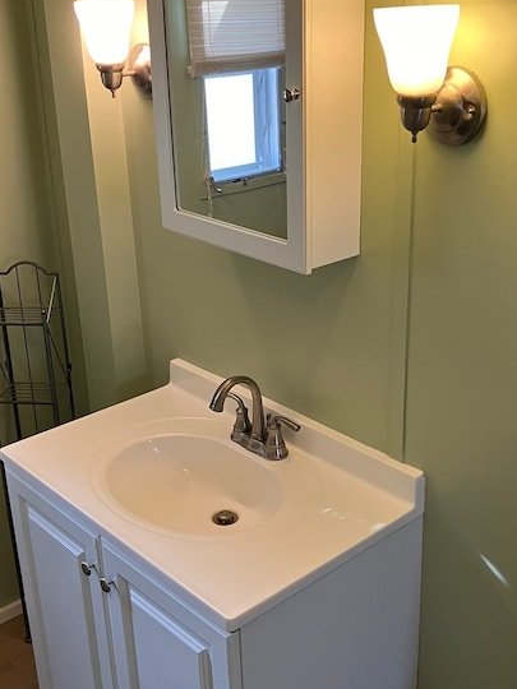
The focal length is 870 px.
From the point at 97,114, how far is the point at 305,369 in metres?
0.81

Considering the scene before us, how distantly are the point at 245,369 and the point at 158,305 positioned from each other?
1.15ft

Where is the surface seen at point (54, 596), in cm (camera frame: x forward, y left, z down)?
(196, 45, 56)

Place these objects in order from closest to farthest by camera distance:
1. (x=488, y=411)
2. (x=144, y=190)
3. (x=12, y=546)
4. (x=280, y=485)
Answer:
(x=488, y=411), (x=280, y=485), (x=144, y=190), (x=12, y=546)

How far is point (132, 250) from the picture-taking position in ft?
7.38

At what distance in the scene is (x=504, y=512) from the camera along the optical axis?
60.8 inches

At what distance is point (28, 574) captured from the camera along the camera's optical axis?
6.70 ft

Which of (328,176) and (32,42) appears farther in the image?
(32,42)

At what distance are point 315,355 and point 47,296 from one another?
3.31ft

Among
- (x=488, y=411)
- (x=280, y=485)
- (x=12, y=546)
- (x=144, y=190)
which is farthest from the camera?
(x=12, y=546)

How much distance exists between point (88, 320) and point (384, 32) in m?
1.30

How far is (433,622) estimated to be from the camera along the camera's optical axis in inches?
69.0

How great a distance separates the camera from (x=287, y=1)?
1.44m

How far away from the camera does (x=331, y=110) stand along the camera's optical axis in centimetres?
150

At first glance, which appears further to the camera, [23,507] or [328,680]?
[23,507]

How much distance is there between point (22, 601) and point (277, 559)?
140 centimetres

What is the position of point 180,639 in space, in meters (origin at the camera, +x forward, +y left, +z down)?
(1.55, 0.14, 0.52)

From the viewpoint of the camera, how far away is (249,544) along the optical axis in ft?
5.17

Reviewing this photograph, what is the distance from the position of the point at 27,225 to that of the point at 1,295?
8.1 inches

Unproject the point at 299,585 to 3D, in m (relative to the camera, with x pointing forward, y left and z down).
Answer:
(1.49, -0.07, 0.41)

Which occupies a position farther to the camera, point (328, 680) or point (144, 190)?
point (144, 190)

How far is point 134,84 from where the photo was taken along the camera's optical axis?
6.61 ft

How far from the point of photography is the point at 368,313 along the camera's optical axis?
5.48 ft
